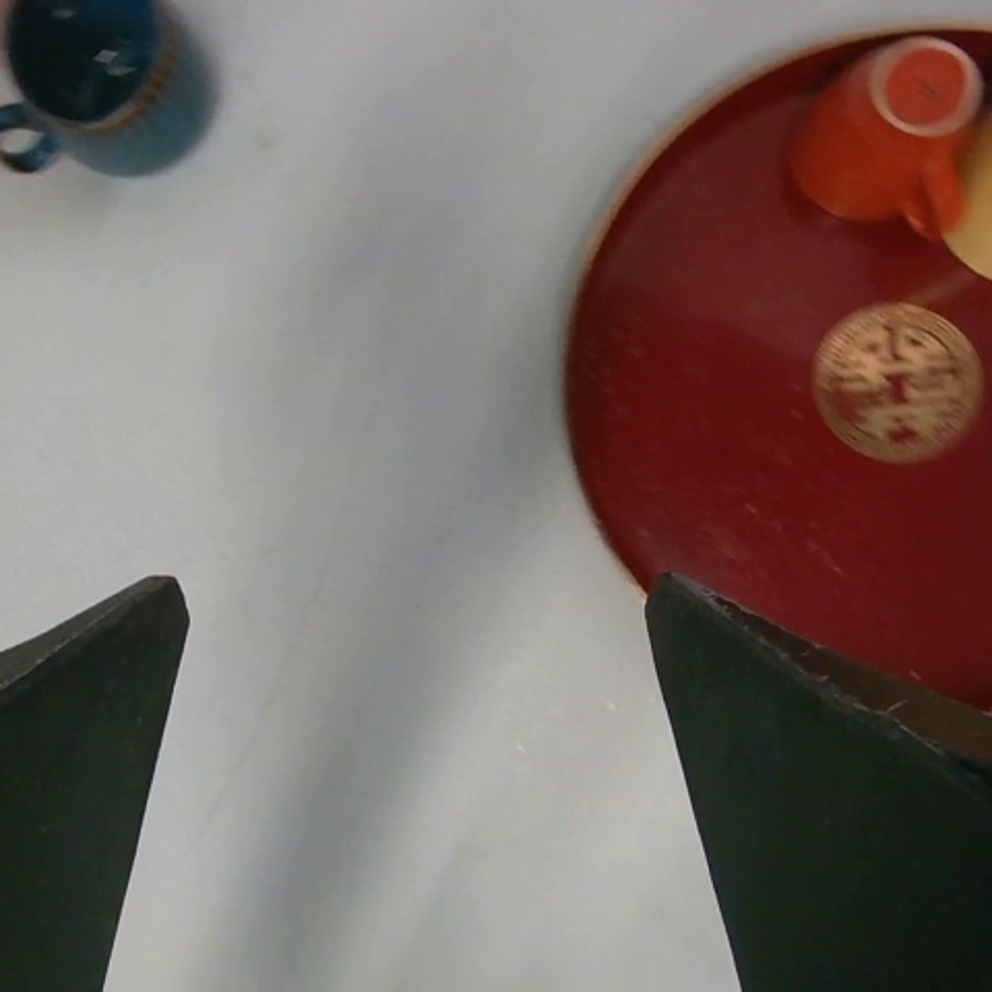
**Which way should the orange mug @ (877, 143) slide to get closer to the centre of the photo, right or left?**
left

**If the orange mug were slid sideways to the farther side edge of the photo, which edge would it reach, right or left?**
left

